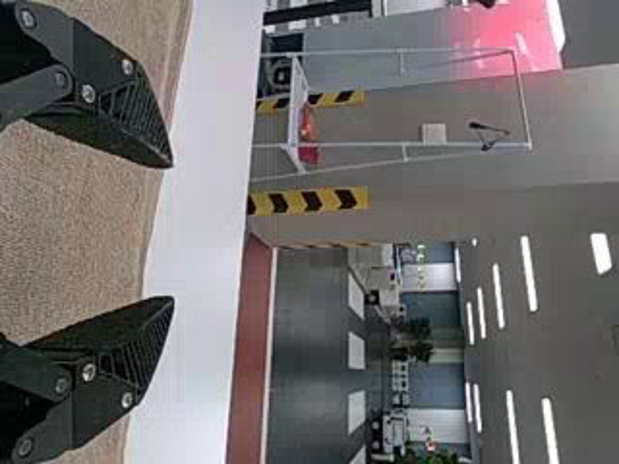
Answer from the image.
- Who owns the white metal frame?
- The photo doesn't show who owns it, so I can't tell.
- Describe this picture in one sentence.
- A black two-fingered gripper is seen over a tan textured surface with a white edge, in a sideways view of a large indoor space with ceiling lights, a white metal frame and yellow and black striped markings.
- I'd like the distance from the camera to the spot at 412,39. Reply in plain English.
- Around 8.0 ft.
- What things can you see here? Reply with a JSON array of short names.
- ["black gripper fingers", "tan textured surface", "white edge", "white metal frame", "yellow and black striped markings", "ceiling lights", "green plants", "dark floor"]
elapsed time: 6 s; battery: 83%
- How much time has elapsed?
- 6 seconds
